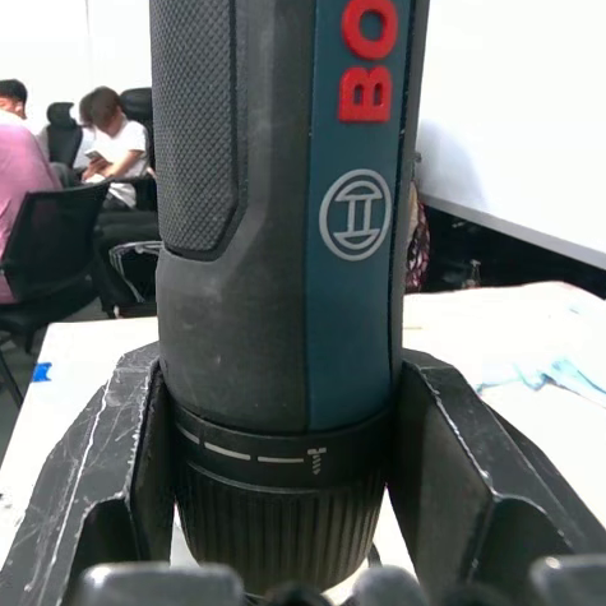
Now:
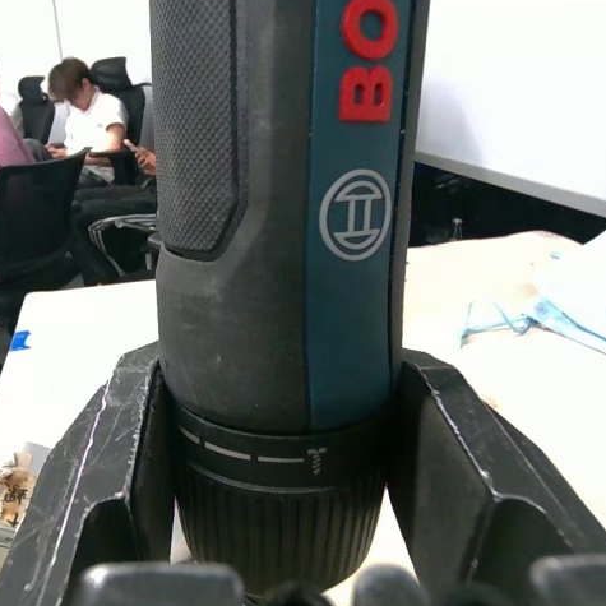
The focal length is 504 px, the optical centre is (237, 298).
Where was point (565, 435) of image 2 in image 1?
hidden
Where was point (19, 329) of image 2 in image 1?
[42, 361]
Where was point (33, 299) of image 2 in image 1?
[56, 330]
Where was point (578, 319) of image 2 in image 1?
[594, 379]
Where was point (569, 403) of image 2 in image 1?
[583, 467]
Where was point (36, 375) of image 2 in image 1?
[58, 409]
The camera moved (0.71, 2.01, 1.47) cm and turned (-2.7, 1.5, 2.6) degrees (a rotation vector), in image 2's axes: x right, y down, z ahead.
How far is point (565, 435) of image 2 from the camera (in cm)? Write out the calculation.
In image 1: hidden, so can't triangulate
Depth ≈ 36.7 cm
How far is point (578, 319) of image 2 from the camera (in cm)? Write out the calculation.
In image 1: (594, 379)
Lens distortion: small
With the camera's turn undone = (594, 379) rotated by (2.7, -1.5, -2.6) degrees = (575, 338)
Shift in y = 338 - 319 = 19 px
Pixels from centre = 338 - 298 = 40 px
Depth = (focal length · move down - pixels from centre · move ahead) / shift = (504 · 2.01 - 40 · 1.47) / 19 = (1013.04 - 58.8) / 19 = 954.24 / 19 = 50.2 cm
